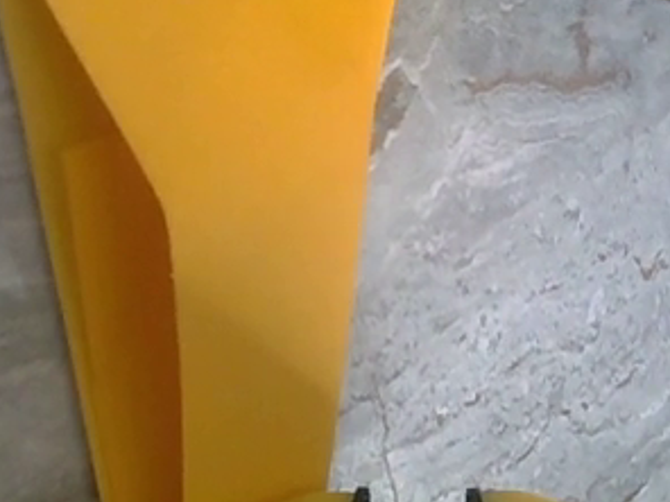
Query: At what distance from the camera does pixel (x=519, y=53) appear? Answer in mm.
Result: I'd estimate 119 millimetres.
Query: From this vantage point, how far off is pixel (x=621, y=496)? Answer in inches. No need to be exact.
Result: It's roughly 7 inches from the lens.
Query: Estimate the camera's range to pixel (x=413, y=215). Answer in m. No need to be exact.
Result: Around 0.11 metres.
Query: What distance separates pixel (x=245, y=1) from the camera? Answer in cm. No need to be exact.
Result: 8 centimetres.
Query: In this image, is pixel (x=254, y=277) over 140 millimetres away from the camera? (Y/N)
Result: N
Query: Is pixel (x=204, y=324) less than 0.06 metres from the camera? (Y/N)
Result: N
